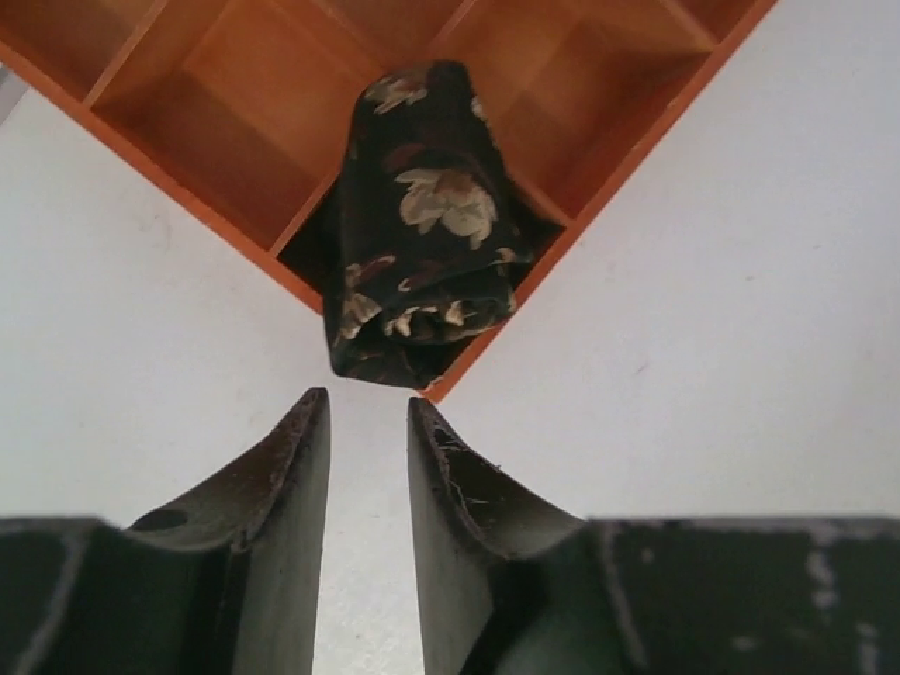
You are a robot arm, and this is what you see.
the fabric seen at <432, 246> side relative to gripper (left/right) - Right
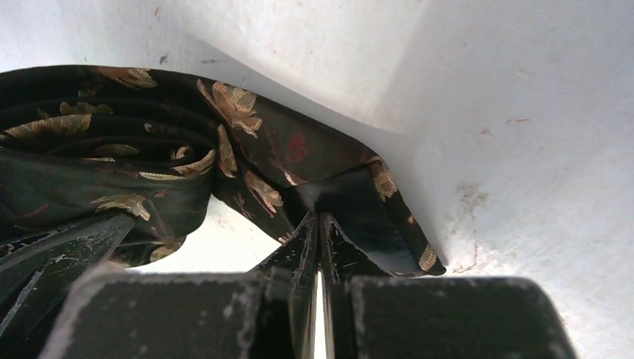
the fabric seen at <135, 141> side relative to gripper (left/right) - Left
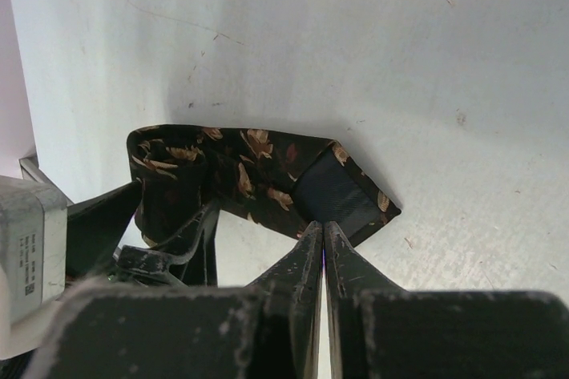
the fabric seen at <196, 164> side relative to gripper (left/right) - Left
